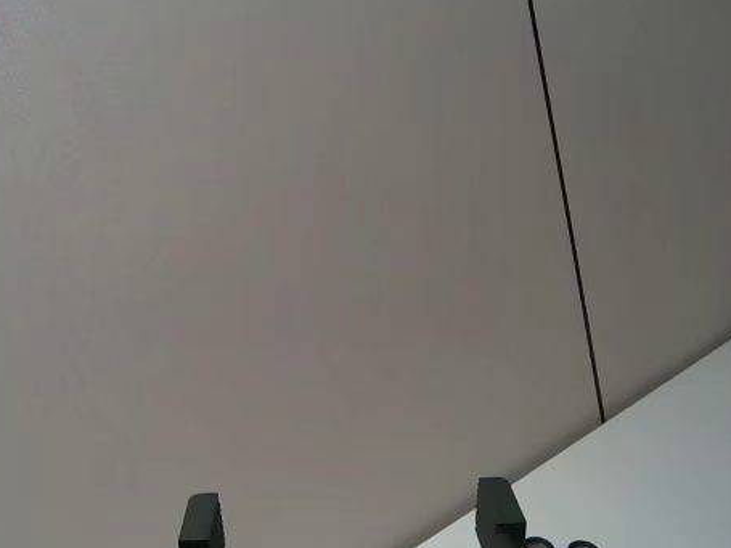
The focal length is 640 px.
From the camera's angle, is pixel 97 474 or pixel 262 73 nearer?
pixel 97 474

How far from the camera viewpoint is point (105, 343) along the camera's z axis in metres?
0.321

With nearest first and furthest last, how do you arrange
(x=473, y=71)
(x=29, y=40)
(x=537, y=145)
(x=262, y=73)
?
(x=29, y=40) < (x=262, y=73) < (x=473, y=71) < (x=537, y=145)

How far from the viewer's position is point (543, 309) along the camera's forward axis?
1.595 feet

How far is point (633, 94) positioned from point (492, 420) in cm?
27.4

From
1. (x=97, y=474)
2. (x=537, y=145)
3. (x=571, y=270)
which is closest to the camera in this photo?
(x=97, y=474)

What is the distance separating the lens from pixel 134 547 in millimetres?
340

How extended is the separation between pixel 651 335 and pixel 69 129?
0.480 meters

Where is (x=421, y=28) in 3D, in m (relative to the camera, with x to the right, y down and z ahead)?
(0.034, -0.154, 0.404)

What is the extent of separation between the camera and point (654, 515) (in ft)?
1.375

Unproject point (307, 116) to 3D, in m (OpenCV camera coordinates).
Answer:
(-0.034, -0.091, 0.369)

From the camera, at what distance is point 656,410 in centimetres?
52.7

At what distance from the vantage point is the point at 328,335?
0.392 m

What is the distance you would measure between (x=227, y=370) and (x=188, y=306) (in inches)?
1.76

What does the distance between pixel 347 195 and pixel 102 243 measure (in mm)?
148

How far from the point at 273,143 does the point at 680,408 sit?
1.276ft

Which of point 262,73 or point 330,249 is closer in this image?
point 262,73

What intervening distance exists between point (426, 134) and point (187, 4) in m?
0.166

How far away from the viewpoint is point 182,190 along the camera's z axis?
0.335 metres

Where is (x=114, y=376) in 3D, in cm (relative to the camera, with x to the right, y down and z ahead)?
(-13.3, 5.5, 32.6)

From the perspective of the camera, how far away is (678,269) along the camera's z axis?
1.850 ft

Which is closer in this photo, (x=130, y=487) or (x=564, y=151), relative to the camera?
(x=130, y=487)

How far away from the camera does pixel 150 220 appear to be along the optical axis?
32.8 centimetres
